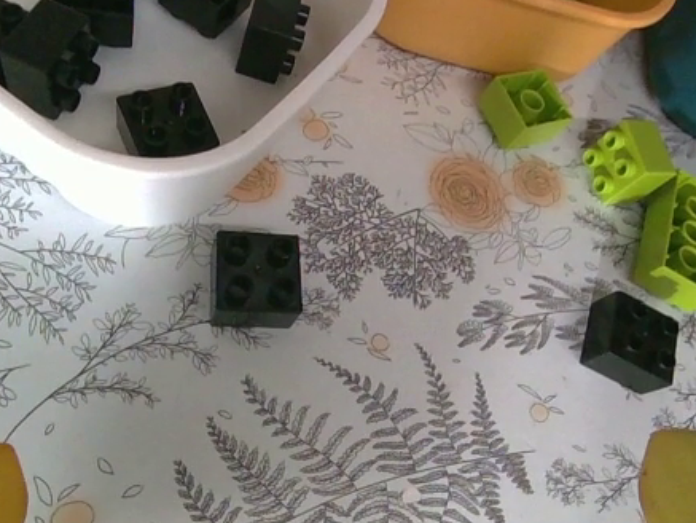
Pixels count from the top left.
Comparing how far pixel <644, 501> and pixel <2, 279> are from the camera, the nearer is pixel <644, 501>.
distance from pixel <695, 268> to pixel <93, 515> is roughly 27.5 cm
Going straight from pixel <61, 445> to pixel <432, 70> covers 24.4 cm.
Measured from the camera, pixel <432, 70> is 32.3 cm away.
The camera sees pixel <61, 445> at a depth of 20.1 cm.
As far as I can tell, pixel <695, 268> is 29.6 cm from the camera.
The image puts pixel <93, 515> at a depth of 19.6 cm.
